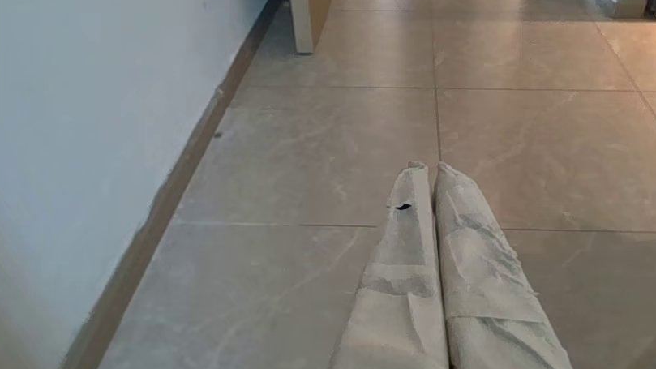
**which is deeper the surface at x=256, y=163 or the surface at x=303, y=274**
the surface at x=256, y=163

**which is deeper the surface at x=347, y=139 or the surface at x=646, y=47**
the surface at x=646, y=47

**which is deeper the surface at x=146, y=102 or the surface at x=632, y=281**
the surface at x=146, y=102

